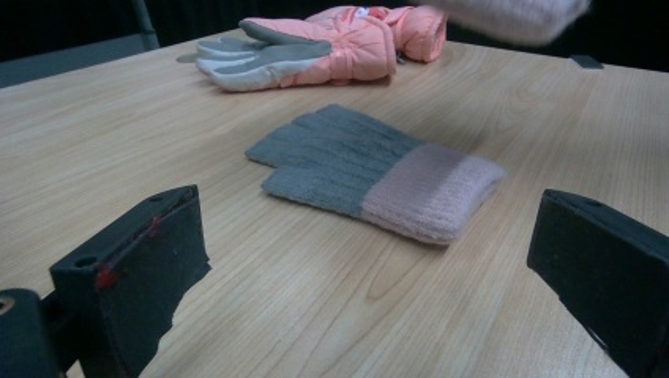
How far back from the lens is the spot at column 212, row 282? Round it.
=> Approx. 0.16 metres
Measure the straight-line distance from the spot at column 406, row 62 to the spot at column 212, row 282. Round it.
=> Approx. 0.35 metres
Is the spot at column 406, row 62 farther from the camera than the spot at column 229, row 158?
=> Yes
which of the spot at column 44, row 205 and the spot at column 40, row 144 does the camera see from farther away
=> The spot at column 40, row 144
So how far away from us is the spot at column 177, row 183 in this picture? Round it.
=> Approx. 0.22 metres
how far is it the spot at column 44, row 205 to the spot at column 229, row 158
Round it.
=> Approx. 0.11 metres
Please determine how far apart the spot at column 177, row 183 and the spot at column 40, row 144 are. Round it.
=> Approx. 0.15 metres
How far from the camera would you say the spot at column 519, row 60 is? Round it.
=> Approx. 0.42 metres
